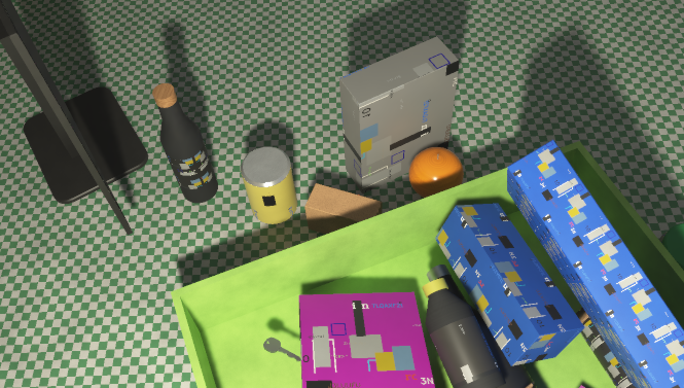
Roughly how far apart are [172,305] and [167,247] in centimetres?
10.1

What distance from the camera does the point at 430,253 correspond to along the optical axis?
1.012m

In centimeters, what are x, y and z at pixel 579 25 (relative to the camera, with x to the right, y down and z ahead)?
(43.6, -31.0, 127.2)

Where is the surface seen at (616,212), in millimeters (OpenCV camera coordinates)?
(367, 25, 926)

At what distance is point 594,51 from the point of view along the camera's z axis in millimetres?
1232

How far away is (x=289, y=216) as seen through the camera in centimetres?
105.3

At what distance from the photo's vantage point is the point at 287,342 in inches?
37.09

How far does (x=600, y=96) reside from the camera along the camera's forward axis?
117.3 cm

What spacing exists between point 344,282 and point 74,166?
1.674ft

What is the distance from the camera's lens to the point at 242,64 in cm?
126.1

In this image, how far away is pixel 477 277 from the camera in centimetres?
87.8

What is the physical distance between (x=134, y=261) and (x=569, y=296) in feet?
2.110

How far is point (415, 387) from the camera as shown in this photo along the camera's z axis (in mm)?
797

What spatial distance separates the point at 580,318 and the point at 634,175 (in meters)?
0.299

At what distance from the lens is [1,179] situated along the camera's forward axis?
1134 millimetres

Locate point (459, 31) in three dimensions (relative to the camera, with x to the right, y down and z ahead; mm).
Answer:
(218, -304, 1280)

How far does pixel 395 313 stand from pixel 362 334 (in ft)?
0.189
